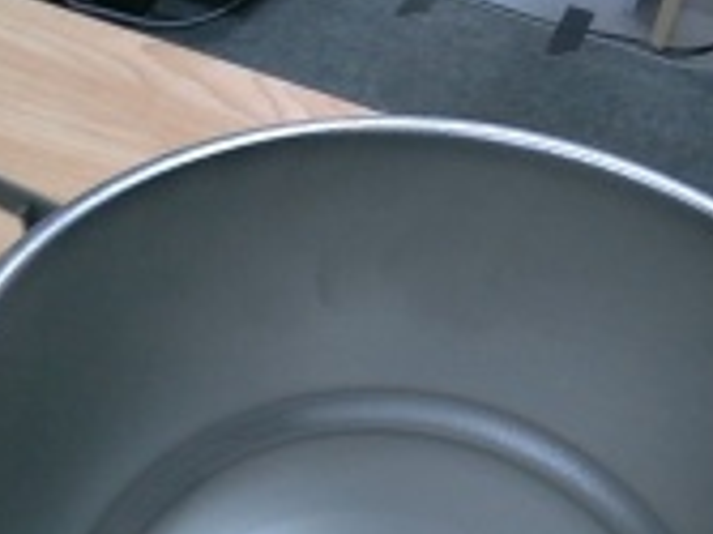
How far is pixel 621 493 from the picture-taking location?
3.86 inches

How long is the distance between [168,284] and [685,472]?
0.178ft

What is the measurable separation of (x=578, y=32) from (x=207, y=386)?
1.547m

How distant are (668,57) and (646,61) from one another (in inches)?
1.48

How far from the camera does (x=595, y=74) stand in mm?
1470

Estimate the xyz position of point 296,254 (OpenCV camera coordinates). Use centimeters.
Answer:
(-0.6, -0.1, 9.4)

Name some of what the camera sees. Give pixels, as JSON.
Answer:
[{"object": "steel cup", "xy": [454, 514]}]

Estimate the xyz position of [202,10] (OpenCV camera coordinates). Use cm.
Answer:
(-25.2, -41.6, 154.8)

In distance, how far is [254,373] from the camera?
0.322 feet

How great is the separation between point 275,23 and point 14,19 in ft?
3.684

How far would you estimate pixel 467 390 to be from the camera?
104mm

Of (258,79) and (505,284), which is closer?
(505,284)

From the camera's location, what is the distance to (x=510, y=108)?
4.607 feet

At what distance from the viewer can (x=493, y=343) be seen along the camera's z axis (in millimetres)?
99

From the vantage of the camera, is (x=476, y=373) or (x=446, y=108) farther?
(x=446, y=108)

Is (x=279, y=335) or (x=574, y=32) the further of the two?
(x=574, y=32)

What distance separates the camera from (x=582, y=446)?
10.0 cm

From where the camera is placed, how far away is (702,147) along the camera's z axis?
1.360 m
